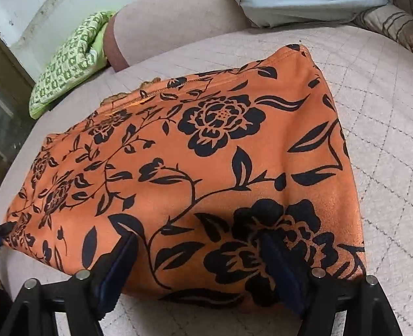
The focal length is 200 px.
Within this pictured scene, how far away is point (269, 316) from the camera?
0.090 m

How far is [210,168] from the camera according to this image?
0.129 m

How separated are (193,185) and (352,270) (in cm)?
10.4

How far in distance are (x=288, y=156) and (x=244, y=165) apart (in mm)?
27

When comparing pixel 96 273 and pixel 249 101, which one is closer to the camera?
pixel 96 273

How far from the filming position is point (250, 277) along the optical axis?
89 mm

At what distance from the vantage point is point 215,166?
128mm

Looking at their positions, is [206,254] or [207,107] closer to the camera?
[206,254]

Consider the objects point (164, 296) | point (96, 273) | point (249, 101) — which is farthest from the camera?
point (249, 101)

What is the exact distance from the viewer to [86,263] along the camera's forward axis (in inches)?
4.41

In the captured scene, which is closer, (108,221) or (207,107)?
(108,221)

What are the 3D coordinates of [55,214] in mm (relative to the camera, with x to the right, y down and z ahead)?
(-139, 42, 145)

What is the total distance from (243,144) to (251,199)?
0.042 meters

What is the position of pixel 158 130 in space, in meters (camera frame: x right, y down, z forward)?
(-0.042, -0.033, 0.174)

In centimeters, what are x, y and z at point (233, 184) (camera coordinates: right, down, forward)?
(1.5, 1.0, 11.6)

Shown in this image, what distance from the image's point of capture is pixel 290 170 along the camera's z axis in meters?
0.108

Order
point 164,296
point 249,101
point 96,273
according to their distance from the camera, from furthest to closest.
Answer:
point 249,101
point 164,296
point 96,273

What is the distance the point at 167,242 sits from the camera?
0.351 ft

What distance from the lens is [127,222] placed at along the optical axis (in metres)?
0.118

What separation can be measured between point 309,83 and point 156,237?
0.538 ft

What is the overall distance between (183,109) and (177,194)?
92 mm

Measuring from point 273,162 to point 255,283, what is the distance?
0.227 ft

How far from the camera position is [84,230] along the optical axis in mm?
124
